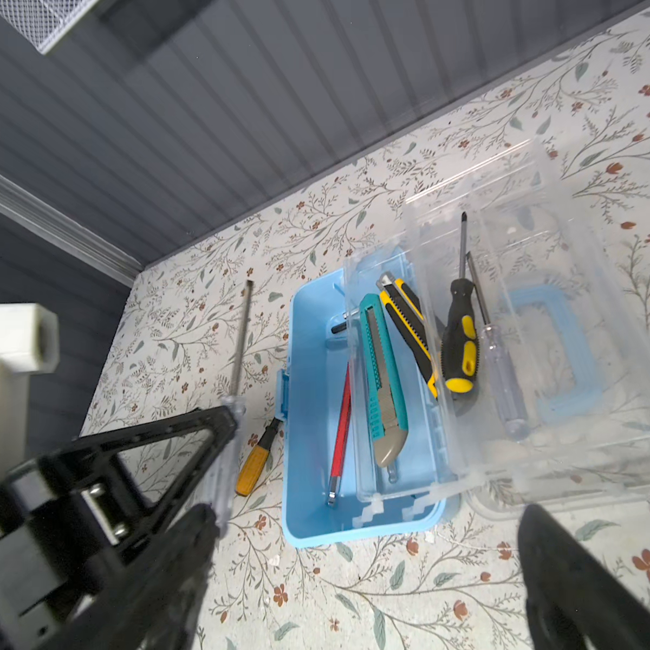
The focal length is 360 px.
Only counting the approach direction, the teal utility knife at (387,411) is forward of the fingertip plane by 0.18 m.
The remaining forward travel before the fingers are even with the black-yellow screwdriver at (459,353) is 0.15 m.
With respect to the fingers, the black-yellow screwdriver at (459,353) is located on the right.
